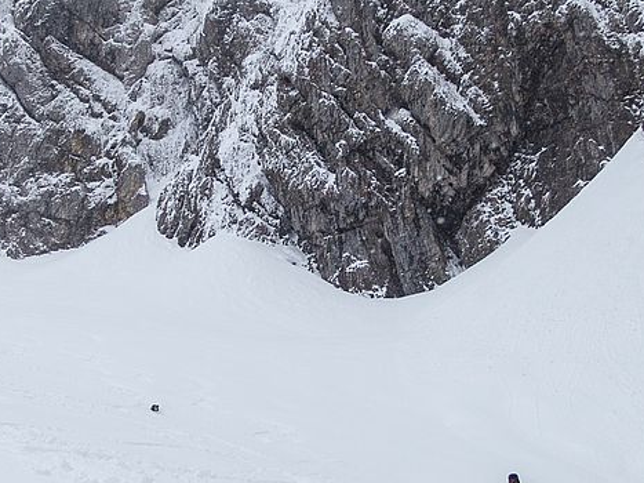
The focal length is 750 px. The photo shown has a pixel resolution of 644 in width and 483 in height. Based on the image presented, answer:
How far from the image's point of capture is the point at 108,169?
43.3m

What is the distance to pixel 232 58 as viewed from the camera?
43537 mm

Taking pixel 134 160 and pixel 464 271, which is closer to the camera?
pixel 464 271

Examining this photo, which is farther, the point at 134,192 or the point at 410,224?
the point at 134,192

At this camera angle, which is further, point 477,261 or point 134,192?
point 134,192

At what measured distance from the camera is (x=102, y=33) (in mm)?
46851

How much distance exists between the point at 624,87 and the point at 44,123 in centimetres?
3042

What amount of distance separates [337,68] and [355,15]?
104 inches

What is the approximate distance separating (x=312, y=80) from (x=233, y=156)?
5.23 meters

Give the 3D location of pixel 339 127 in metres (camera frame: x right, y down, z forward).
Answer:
(0.58, -5.31, 36.81)

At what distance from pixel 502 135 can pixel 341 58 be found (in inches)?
325

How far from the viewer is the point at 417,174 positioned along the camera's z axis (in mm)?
35850

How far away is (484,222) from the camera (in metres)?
34.9

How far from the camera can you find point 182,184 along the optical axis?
3920 centimetres

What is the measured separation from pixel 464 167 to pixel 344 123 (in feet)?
19.0

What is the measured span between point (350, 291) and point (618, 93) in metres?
13.3

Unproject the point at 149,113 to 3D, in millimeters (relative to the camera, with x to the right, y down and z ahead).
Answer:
(-10422, -7690, 44581)

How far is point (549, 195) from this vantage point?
34432mm

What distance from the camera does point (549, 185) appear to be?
34.6m

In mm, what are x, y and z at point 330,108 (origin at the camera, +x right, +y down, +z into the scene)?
(131, -6268, 37085)

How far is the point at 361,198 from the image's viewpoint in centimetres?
3612
